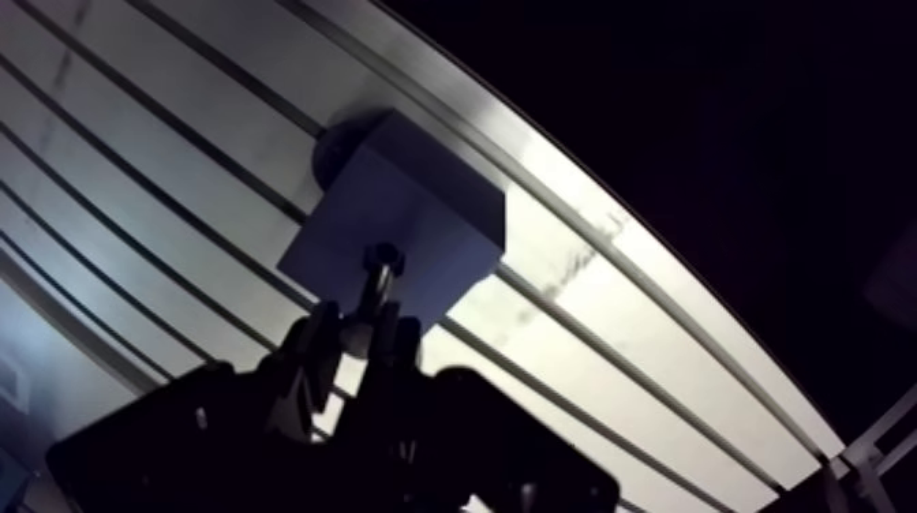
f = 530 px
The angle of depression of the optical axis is 62 degrees.
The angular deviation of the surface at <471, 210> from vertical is 1 degree.
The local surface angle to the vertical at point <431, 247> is 89 degrees.
